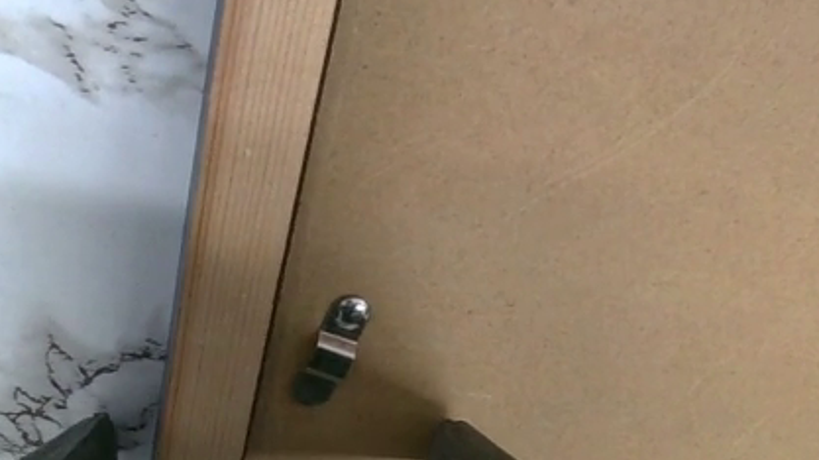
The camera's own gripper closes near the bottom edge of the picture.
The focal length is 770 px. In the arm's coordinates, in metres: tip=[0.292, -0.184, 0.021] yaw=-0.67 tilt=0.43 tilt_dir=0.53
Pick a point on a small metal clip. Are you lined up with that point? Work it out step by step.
Small metal clip: pixel (348, 315)
Going straight down, the gripper lands at: (274, 437)
Offset right in the image: about 0.014 m
Offset up in the image: about 0.025 m
Image right, in the arm's axes = (cos(yaw), sin(yaw)) = (cos(-0.67), sin(-0.67)) = (0.784, -0.621)
Image up, in the arm's axes = (-sin(yaw), cos(yaw)) = (0.621, 0.784)
Move = offset right * image right + offset up * image up = 0.014 * (0.784, -0.621) + 0.025 * (0.621, 0.784) = (0.027, 0.011) m
Goal = tip + move = (0.292, -0.184) + (0.027, 0.011) = (0.319, -0.173) m
Distance to move = sqrt(0.027^2 + 0.011^2) = 0.029 m
Lined up (within 0.02 m)? 0.029 >= 0.02, so no
